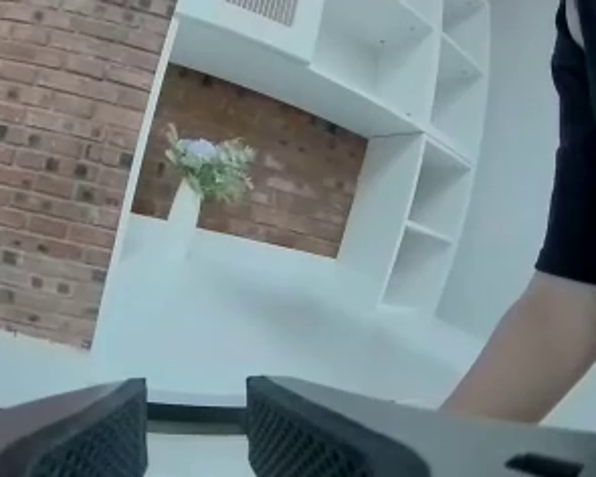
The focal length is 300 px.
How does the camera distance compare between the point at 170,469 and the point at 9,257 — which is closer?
the point at 170,469

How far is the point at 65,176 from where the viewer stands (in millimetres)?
665

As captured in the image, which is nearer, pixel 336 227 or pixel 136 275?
pixel 136 275

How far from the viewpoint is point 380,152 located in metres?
0.995

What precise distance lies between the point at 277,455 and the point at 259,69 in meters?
0.778

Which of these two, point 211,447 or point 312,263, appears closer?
point 211,447

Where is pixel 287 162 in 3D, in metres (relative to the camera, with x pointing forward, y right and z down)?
(1.009, -0.028, -0.250)

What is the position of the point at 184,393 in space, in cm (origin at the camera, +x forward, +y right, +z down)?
(25.5, -9.9, 14.8)

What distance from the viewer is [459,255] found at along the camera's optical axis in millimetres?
1306

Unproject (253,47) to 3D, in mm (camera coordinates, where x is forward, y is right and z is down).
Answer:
(590, -75, -409)

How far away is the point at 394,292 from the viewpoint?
116.0 centimetres

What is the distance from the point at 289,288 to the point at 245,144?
0.458m

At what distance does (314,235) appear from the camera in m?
1.123

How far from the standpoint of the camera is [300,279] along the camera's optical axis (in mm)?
946

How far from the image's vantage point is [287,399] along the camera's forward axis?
0.098 meters

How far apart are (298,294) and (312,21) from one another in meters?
0.640

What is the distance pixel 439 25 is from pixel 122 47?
0.951m

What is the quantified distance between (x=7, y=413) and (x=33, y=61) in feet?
3.139

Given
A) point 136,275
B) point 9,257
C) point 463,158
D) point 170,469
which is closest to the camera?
point 170,469

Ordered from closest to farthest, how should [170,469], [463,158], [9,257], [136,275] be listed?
[170,469]
[136,275]
[9,257]
[463,158]

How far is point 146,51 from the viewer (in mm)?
710

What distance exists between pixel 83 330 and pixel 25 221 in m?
0.391

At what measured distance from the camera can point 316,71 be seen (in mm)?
661
